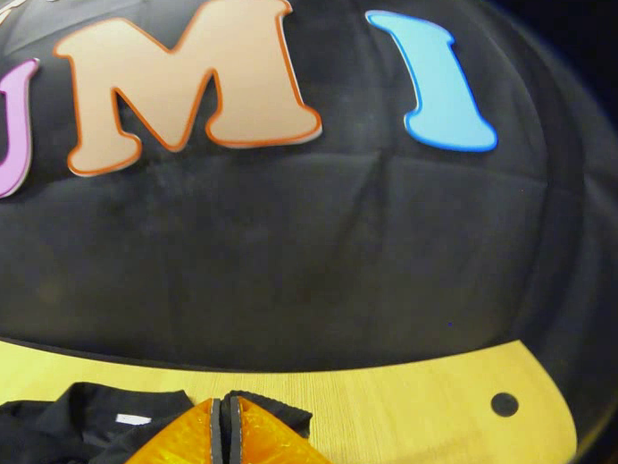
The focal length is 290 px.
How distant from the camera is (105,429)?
7.69 inches

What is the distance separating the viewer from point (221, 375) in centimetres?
35.0

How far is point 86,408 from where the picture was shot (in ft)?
0.709

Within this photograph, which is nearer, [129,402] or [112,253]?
[129,402]

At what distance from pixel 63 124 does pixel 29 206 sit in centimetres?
16.6

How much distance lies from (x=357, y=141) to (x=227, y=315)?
0.322 meters

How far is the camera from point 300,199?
373 mm

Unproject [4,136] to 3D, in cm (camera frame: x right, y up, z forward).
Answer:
(-48.0, 24.5, 28.2)

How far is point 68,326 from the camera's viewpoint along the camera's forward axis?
0.352 meters

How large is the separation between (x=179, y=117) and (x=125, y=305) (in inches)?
12.55

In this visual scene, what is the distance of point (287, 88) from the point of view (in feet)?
1.120

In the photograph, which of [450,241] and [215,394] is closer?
[215,394]

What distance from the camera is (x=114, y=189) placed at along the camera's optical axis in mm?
337

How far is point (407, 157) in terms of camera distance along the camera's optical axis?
1.241 feet

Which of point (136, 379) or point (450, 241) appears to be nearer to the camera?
point (136, 379)

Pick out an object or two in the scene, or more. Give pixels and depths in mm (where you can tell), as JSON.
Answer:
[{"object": "table", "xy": [421, 427], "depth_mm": 266}, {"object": "garment", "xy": [29, 436]}]

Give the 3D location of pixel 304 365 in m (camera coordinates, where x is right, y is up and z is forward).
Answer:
(0.002, -0.227, 0.414)

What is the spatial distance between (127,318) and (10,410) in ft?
0.832
